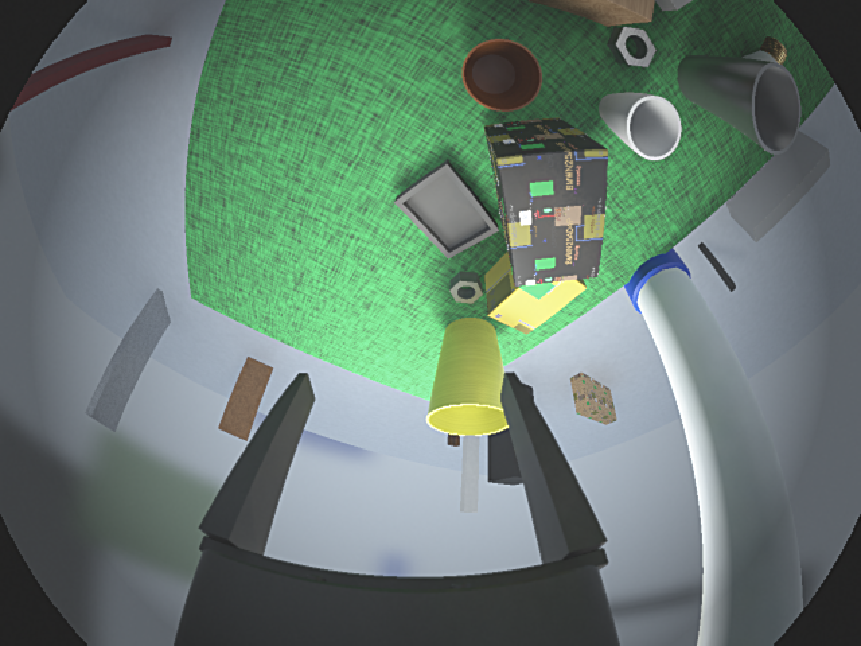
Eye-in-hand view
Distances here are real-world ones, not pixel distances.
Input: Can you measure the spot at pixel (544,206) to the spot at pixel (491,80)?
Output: 11.6 centimetres
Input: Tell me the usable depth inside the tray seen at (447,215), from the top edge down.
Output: 0.8 centimetres
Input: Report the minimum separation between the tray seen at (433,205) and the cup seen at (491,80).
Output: 6.4 centimetres
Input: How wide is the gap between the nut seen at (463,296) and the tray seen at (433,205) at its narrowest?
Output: 2.8 centimetres
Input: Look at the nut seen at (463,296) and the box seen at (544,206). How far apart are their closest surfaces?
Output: 7.0 centimetres
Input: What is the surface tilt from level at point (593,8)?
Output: 90°
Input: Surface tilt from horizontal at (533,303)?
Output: 0°
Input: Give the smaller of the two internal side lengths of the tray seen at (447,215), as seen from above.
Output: 4.9 centimetres
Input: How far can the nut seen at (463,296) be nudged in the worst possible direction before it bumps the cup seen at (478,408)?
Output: 4.0 centimetres
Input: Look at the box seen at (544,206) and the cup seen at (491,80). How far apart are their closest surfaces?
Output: 1.8 centimetres
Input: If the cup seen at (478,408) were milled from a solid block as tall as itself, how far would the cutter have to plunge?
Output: 12.5 centimetres
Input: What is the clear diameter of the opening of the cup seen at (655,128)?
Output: 4.2 centimetres
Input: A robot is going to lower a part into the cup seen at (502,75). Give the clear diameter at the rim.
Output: 4.6 centimetres
